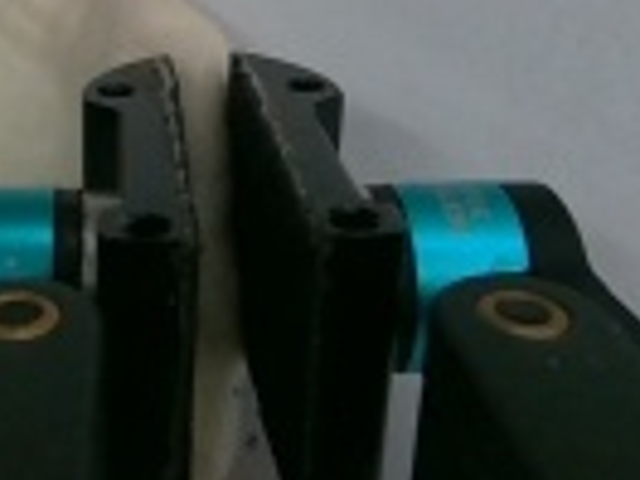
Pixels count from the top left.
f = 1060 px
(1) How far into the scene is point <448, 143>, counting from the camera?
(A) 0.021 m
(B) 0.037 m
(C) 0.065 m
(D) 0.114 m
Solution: D
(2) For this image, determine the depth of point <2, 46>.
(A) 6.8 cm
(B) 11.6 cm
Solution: B
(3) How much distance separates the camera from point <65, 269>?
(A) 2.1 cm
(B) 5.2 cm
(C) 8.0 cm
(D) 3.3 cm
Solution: C
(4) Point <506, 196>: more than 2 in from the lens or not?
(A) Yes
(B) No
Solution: A
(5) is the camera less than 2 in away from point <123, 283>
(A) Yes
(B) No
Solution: B
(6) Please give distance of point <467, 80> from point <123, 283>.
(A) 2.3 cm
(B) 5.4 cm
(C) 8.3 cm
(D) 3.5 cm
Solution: B
